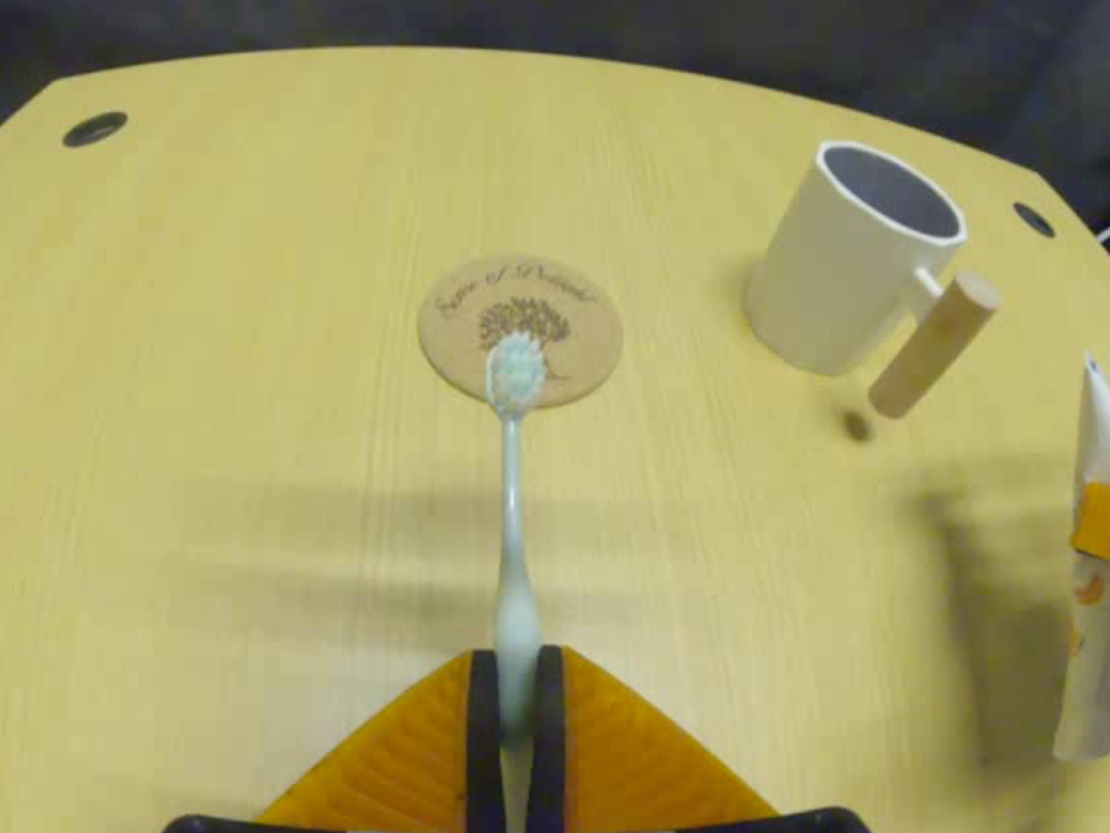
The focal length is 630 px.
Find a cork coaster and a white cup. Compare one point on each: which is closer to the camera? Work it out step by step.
Cork coaster: at (502, 294), depth ≈ 32.6 cm
White cup: at (870, 239), depth ≈ 24.0 cm
Compare the depths: 24.0 < 32.6
Answer: white cup
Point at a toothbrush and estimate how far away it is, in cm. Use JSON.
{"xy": [520, 623], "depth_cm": 14.4}
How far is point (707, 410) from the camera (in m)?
0.296
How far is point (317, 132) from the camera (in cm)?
42.1
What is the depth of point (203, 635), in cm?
20.9
